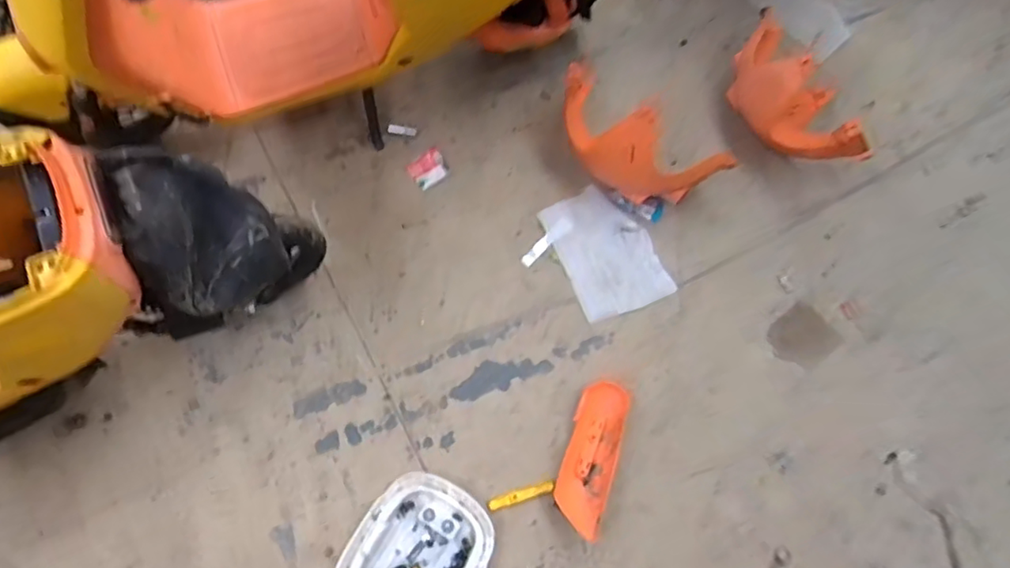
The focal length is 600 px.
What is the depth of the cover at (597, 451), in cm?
133.6
